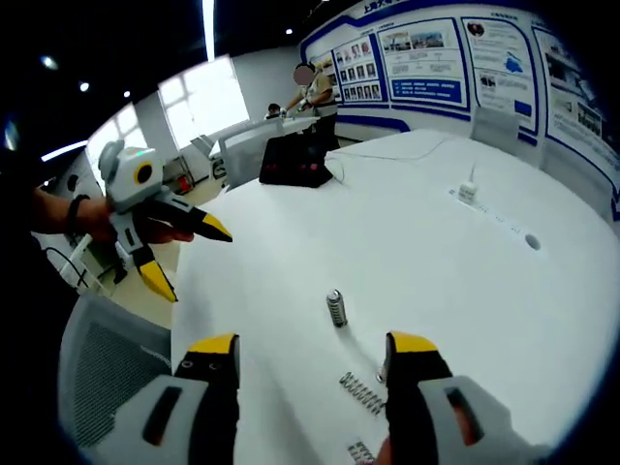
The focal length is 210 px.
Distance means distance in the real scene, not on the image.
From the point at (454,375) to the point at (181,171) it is 474cm.
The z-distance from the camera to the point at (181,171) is 351cm.
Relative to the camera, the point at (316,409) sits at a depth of 14cm.
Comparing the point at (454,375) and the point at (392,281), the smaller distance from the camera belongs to the point at (454,375).
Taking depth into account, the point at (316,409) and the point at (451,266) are 24cm apart.
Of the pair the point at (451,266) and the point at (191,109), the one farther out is the point at (191,109).
